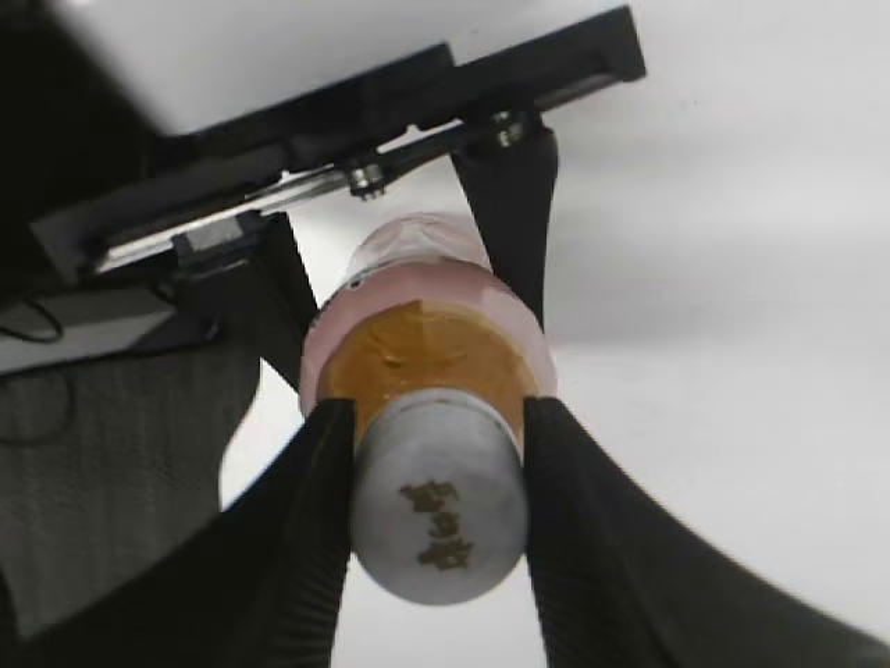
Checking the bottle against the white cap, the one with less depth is the white cap.
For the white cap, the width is 2.7cm.
